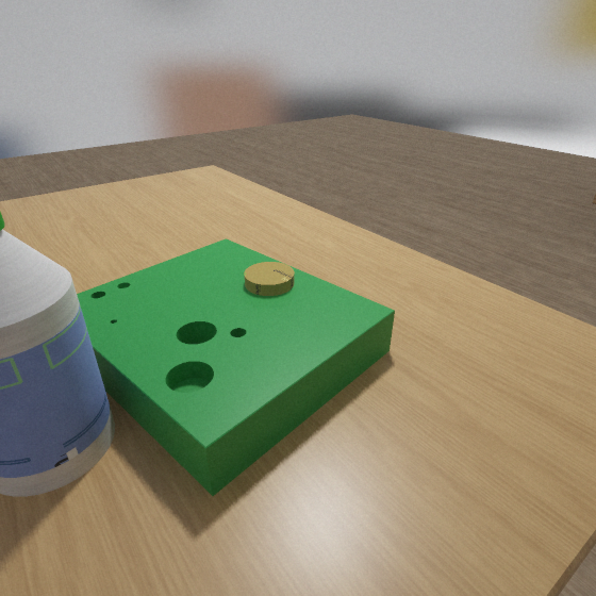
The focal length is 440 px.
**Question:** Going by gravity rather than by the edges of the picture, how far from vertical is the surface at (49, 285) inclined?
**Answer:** 37 degrees.

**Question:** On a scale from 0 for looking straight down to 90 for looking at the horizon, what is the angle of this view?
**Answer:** 59 degrees.

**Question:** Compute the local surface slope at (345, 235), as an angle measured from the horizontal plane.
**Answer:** 0 degrees.

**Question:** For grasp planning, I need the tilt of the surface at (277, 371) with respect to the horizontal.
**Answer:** 0 degrees.

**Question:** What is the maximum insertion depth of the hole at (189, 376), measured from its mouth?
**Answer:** 0.5 inches.

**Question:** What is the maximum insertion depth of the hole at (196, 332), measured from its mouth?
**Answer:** 0.7 inches.

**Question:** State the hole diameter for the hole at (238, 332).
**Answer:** 0.4 inches.

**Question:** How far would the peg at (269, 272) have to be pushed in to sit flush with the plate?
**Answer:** 0.4 inches.

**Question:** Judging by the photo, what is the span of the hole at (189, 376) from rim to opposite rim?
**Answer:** 1.1 inches.

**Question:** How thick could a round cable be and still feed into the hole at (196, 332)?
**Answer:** 1.0 inches.

